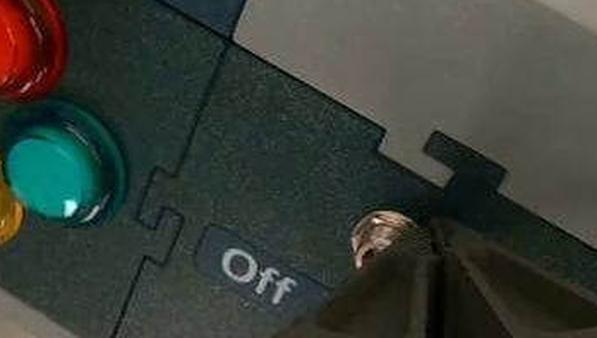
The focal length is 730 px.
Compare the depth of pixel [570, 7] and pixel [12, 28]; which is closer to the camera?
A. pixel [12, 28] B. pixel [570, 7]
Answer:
B.
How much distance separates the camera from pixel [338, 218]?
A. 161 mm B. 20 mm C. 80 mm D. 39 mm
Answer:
A.
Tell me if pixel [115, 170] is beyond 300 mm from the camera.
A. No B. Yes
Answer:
A.
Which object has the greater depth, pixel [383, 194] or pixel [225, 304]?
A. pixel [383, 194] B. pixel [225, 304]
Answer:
B.
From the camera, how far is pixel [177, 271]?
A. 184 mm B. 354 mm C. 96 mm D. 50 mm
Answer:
A.
